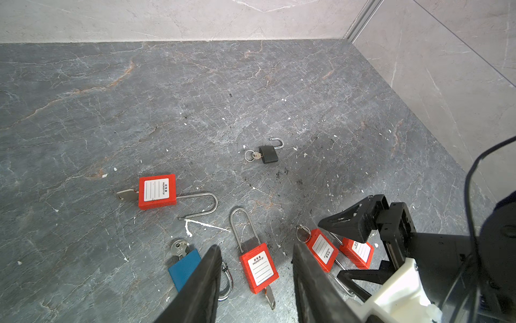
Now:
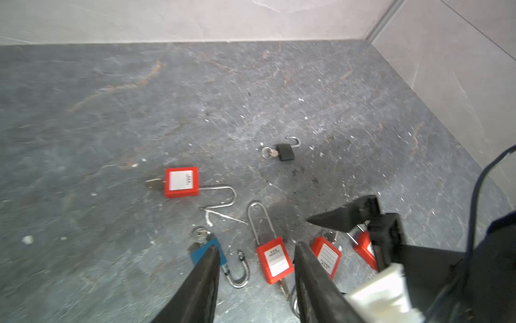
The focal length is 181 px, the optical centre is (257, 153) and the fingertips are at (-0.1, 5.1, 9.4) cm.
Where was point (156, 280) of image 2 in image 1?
[130, 300]
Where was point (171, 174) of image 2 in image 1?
[146, 183]
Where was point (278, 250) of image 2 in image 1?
[262, 257]
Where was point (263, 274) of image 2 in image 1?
[247, 284]
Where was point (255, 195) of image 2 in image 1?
[238, 200]
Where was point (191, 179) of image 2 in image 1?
[168, 187]
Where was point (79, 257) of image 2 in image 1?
[38, 283]
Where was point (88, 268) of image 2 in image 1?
[50, 294]
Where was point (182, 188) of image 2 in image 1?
[157, 198]
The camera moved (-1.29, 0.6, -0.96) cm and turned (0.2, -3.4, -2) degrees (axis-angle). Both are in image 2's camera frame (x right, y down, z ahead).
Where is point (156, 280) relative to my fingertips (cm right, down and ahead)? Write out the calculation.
In image 1: (130, 300)
Lens distortion: small
Without the rotation = (130, 300) rotated by (-0.2, 3.4, 2) degrees = (140, 291)
Parallax in x = 140 − 156 = -16 px
Pixels from centre = 140 − 257 = -117 px
Depth = (focal length × move right − pixels from centre × move ahead) ÷ parallax = (181 × (-1.29) − (-117) × (-0.96)) ÷ (-16) = (-233.49 − 112.32) ÷ (-16) = -345.81 ÷ (-16) = 21.6 cm
Right of the camera ≈ -12.1 cm
Down from the camera ≈ 14.3 cm
From the fingertips = (right, down, depth) − fingertips = (-12.1, 14.3, 21.6) − (-0.1, 5.1, 9.4) = (-12.0, 9.2, 12.2) cm
Between the fingers? no
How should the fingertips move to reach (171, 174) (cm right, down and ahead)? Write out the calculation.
In image 1: (146, 183)
Lens distortion: small
Without the rotation = (146, 183) rotated by (-0.2, 3.4, 2) degrees = (159, 179)
Parallax in x = 159 − 171 = -12 px
Pixels from centre = 159 − 257 = -98 px
Depth = (focal length × move right − pixels from centre × move ahead) ÷ parallax = (181 × (-1.29) − (-98) × (-0.96)) ÷ (-12) = (-233.49 − 94.08) ÷ (-12) = -327.57 ÷ (-12) = 27.3 cm
Right of the camera ≈ -12.9 cm
Down from the camera ≈ 3.0 cm
From the fingertips = (right, down, depth) − fingertips = (-12.9, 3.0, 27.3) − (-0.1, 5.1, 9.4) = (-12.8, -2.1, 17.9) cm
Between the fingers? no
